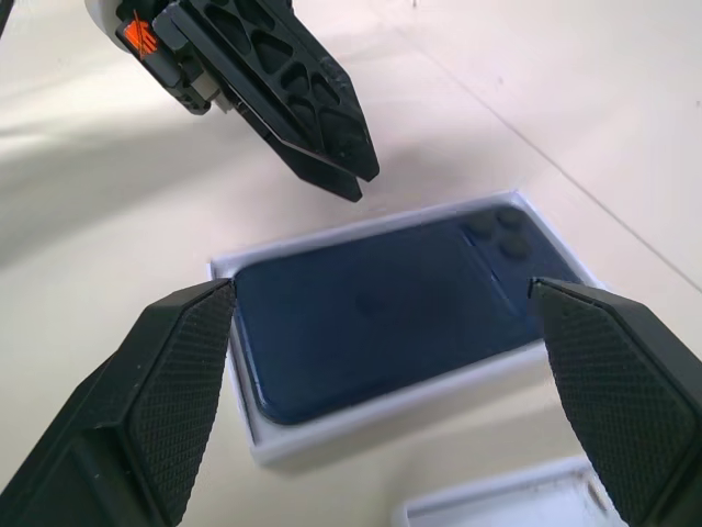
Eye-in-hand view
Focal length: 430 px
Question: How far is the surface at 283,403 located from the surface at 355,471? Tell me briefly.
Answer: I'd say 37 millimetres.

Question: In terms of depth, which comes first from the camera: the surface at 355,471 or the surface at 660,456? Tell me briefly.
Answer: That's the surface at 660,456.

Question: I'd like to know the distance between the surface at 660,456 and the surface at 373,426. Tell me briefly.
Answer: About 119 millimetres apart.

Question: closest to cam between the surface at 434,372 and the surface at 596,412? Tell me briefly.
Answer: The surface at 596,412.

